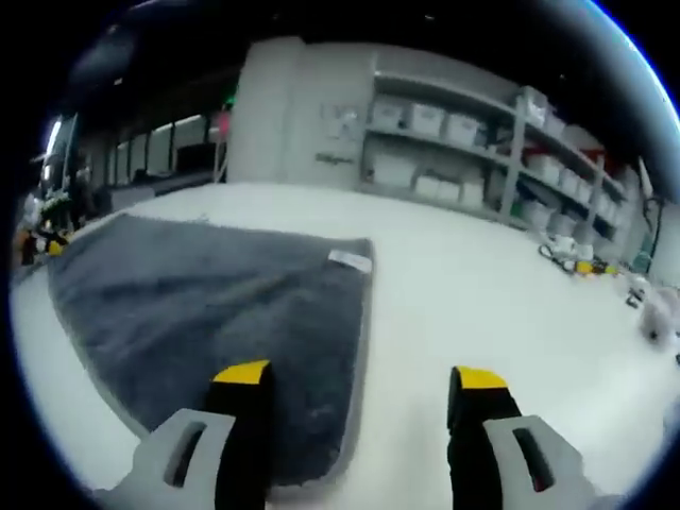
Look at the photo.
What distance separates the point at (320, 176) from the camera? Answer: 0.953 metres
